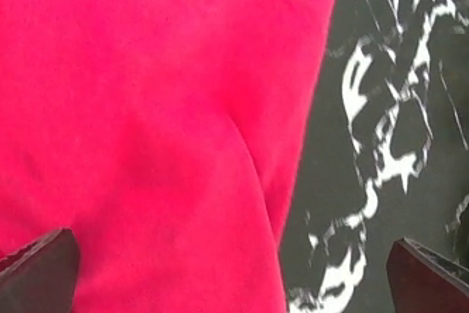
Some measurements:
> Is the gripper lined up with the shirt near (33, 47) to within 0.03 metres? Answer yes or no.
No
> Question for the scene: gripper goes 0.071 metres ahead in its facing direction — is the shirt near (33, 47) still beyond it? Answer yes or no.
No
